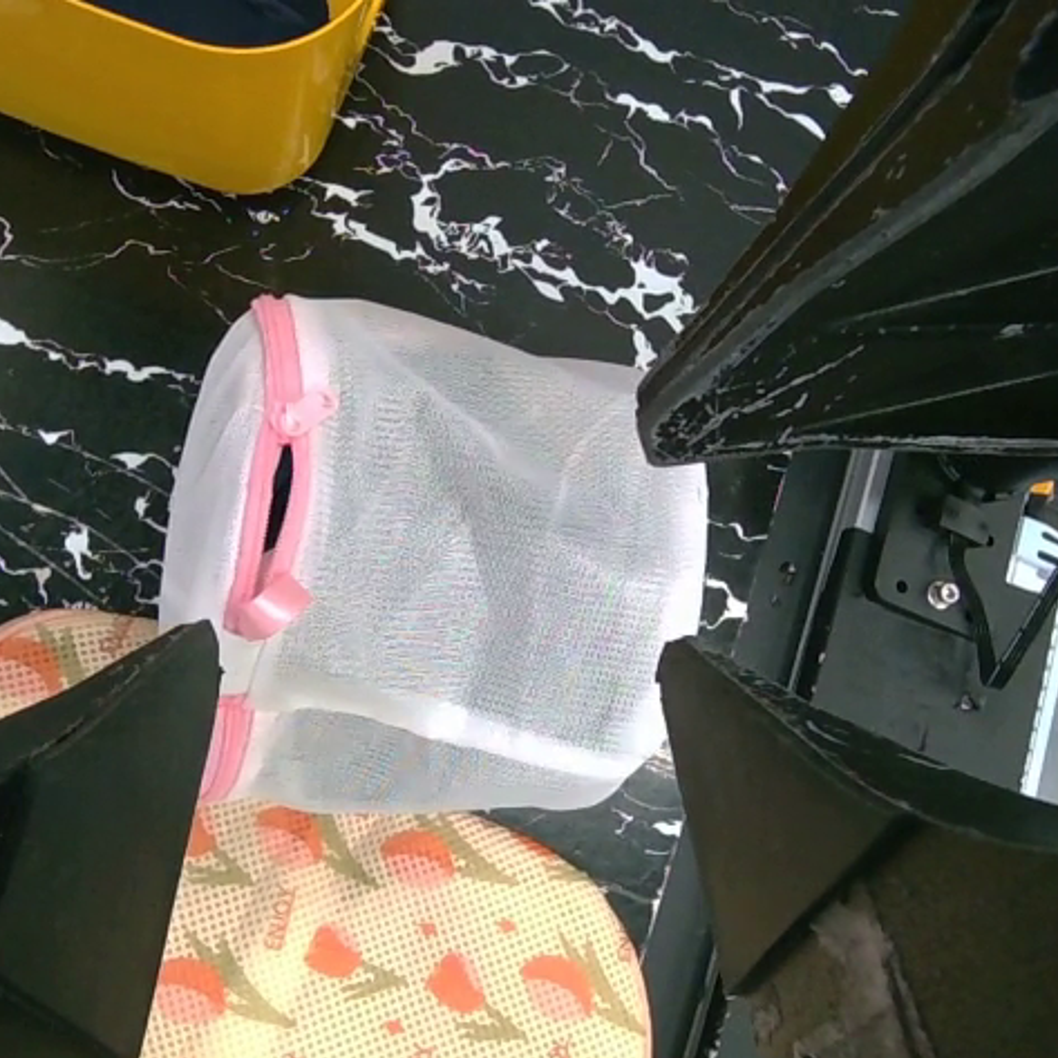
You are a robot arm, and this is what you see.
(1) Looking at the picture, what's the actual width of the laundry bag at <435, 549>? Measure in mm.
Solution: I'd estimate 155 millimetres.
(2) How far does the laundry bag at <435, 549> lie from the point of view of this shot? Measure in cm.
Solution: It's roughly 24.5 centimetres from the lens.
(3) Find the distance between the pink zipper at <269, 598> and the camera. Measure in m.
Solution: Estimated at 0.210 metres.
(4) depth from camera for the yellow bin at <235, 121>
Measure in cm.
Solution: I'd estimate 31.8 centimetres.
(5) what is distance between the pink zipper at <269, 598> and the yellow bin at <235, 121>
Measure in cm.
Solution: Just about 20.3 centimetres.
